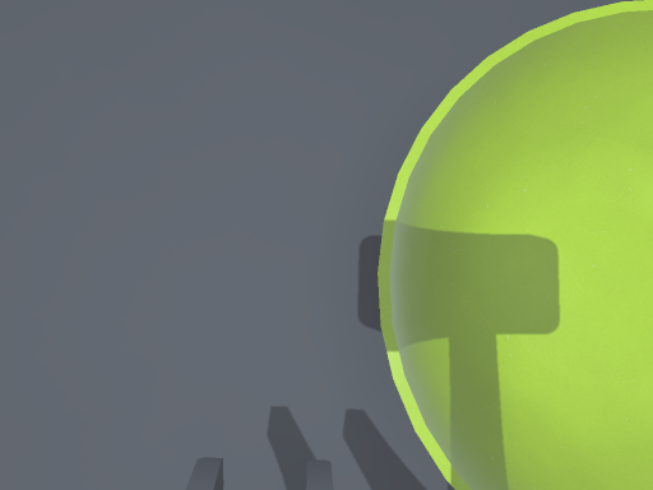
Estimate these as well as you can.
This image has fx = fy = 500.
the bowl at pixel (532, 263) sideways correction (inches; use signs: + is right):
3.4
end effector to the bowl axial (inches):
2.4
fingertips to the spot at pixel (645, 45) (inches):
6.2
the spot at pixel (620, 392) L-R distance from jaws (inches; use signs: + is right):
4.4
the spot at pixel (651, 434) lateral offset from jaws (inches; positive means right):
4.7
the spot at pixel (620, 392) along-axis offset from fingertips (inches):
1.7
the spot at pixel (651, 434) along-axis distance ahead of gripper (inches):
1.3
